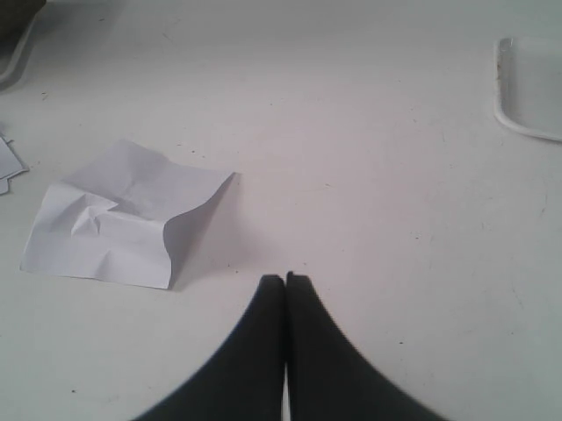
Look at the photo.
**Where in the image do you see the crumpled paper, and how far from the camera (in centimetres)?**
(x=124, y=215), 28 centimeters

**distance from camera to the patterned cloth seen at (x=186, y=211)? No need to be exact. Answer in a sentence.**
I'd need a view that shows the patterned cloth, and this one doesn't.

**How far away from the viewer does the spot at (x=214, y=88) sit? No need to be exact. Tell me briefly.**
45 centimeters or so.

